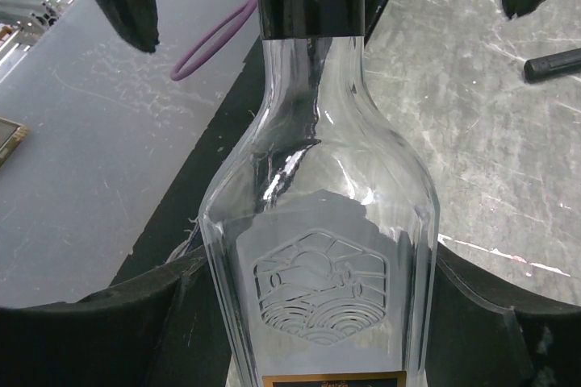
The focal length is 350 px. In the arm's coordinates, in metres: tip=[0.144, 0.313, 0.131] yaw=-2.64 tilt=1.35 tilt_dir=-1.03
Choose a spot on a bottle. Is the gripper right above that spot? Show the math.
Bottle: at (318, 218)
Spot straight below the gripper: (329, 235)
Error right in the image ≈ 0.014 m (measured in the arm's xy plane; from this camera angle, the point appears left of the landing spot)
Error up in the image ≈ -0.019 m (measured in the arm's xy plane; from this camera angle, the point appears above the landing spot)
Image right, in the arm's axes = (cos(yaw), sin(yaw)) = (cos(-2.64), sin(-2.64)) = (-0.877, -0.481)
Image up, in the arm's axes = (-sin(yaw), cos(yaw)) = (0.481, -0.877)
Move = error right × image right + error up × image up = 0.014 × (-0.877, -0.481) + (-0.019) × (0.481, -0.877) = (-0.021, 0.010) m
New position = tip + move = (0.144, 0.313) + (-0.021, 0.010) = (0.123, 0.323) m
Length of the move = √((-0.021)² + 0.010²) = 0.023 m
Lined up (within 0.02 m)? 0.023 ≥ 0.02, so no
